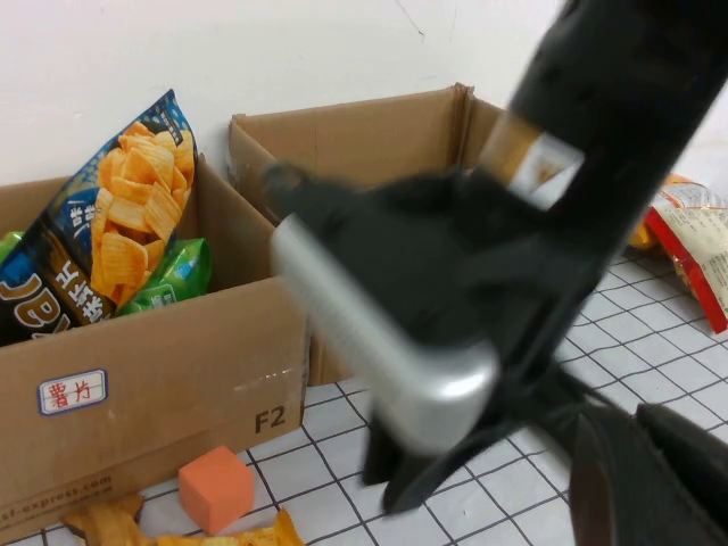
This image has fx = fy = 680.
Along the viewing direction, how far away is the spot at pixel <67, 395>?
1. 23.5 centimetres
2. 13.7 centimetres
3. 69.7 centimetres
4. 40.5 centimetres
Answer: 4
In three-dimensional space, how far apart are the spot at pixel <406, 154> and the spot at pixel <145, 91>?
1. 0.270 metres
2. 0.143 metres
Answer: 1
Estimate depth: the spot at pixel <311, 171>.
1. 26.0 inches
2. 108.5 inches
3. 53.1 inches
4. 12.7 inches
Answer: 1
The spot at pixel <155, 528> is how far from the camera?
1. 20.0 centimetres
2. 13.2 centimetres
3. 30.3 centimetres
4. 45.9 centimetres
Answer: 4
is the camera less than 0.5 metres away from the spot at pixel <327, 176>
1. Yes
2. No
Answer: 2
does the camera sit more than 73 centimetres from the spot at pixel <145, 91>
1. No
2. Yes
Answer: 1
